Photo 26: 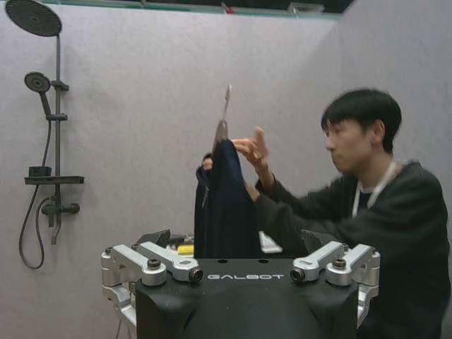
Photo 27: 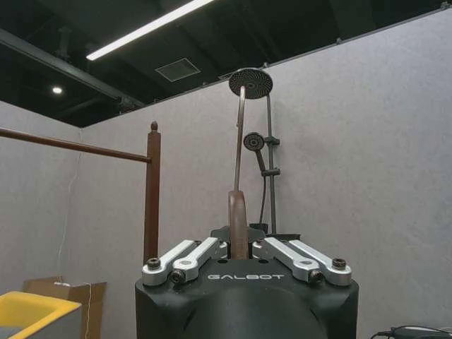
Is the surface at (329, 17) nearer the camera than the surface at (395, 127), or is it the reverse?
For the surface at (329, 17) versus the surface at (395, 127), closer to the camera is the surface at (395, 127).
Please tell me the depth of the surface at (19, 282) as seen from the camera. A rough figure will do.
The camera is separated from the surface at (19, 282) by 2.2 m.
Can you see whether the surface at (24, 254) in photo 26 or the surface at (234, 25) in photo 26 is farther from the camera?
Between the surface at (234, 25) in photo 26 and the surface at (24, 254) in photo 26, the one that lies farther from the camera is the surface at (234, 25) in photo 26.
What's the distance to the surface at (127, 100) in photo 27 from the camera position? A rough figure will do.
The photo places the surface at (127, 100) in photo 27 at a depth of 4.9 m.
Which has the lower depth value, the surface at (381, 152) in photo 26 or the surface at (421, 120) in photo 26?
The surface at (381, 152) in photo 26 and the surface at (421, 120) in photo 26 differ in depth, and the closer of them is the surface at (381, 152) in photo 26.
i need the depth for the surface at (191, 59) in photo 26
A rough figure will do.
The surface at (191, 59) in photo 26 lies at roughly 1.8 m from the camera.
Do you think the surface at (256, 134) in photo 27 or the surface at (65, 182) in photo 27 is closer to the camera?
Checking the surface at (256, 134) in photo 27 against the surface at (65, 182) in photo 27, the one with less depth is the surface at (256, 134) in photo 27.
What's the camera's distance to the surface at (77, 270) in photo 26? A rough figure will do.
The camera is separated from the surface at (77, 270) in photo 26 by 1.6 m.
